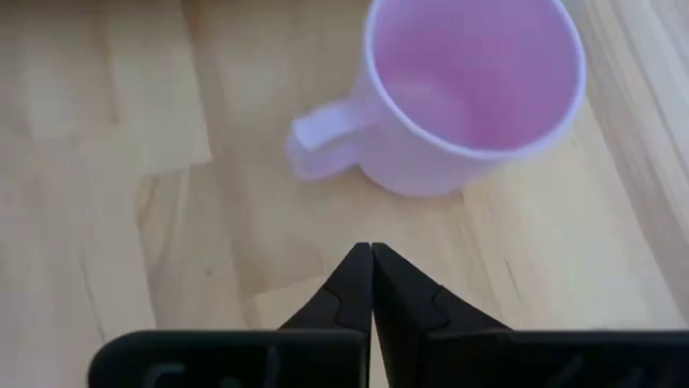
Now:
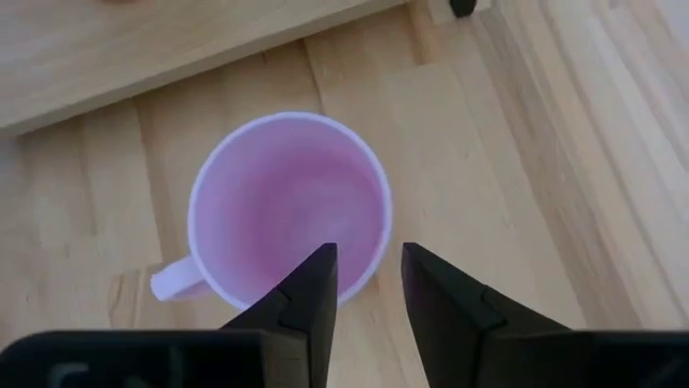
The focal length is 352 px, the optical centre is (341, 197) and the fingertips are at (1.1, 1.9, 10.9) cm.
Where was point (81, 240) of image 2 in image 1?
[97, 131]
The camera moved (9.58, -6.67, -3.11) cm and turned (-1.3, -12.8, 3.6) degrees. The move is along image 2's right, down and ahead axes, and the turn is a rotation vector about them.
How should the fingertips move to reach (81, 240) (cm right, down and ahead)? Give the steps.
Match in image 1: (97, 131)
Lens distortion: small
With the camera's turn undone = (97, 131) rotated by (1.3, 12.8, -3.6) degrees = (195, 142)
Disparity in x = 195 - 81 = 114 px
Pixels from centre = 195 - 341 = -146 px
Depth = (focal length · move right - pixels from centre · move ahead) / disparity = (352 · 9.58 - (-146) · (-3.11)) / 114 = (3372.16 - 454.06) / 114 = 2918.1 / 114 = 25.6 cm
Right of the camera ≈ -19.2 cm
Down from the camera ≈ 3.2 cm
Offset = (right, down, depth) - fingertips = (-19.2, 3.2, 25.6) - (1.1, 1.9, 10.9) = (-20.3, 1.3, 14.7) cm
Would the fingertips close on that exact spot? no
